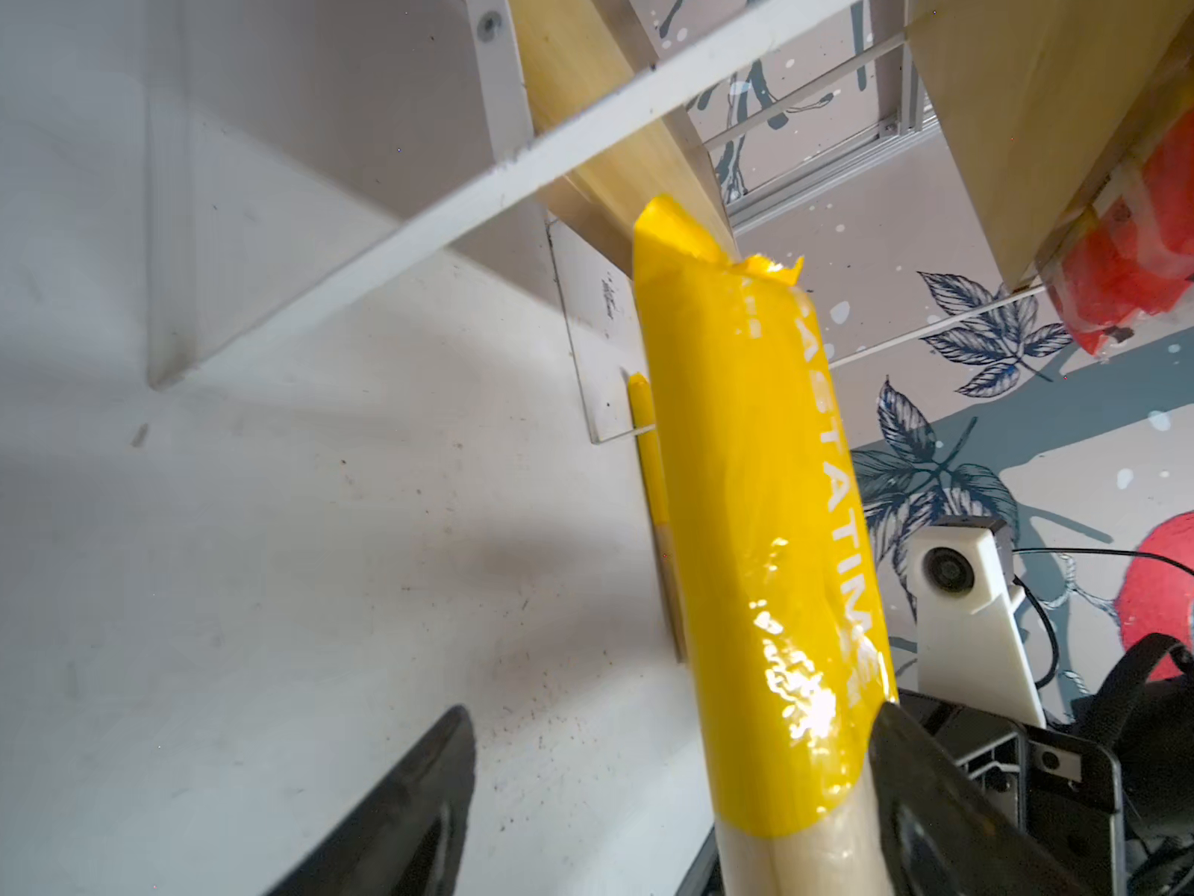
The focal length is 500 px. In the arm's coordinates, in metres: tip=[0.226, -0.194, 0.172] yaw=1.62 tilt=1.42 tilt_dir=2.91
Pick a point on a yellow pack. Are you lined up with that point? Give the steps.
Yellow pack: at (789, 661)
Where the gripper would land if it went straight down: (178, 825)
Gap right in the picture ~ 0.050 m
Gap up in the picture ~ 0.027 m
Picture right, in the arm's axes = (cos(yaw), sin(yaw)) = (cos(1.62), sin(1.62)) = (-0.049, 0.999)
Picture up, in the arm's axes = (-sin(yaw), cos(yaw)) = (-0.999, -0.049)
Move = gap right * picture right + gap up * picture up = 0.050 * (-0.049, 0.999) + 0.027 * (-0.999, -0.049) = (-0.029, 0.049) m
New position = tip + move = (0.226, -0.194) + (-0.029, 0.049) = (0.197, -0.145) m
Length of the move = sqrt((-0.029)**2 + 0.049**2) = 0.057 m
Lined up (within 0.02 m)? 0.057 >= 0.02, so no
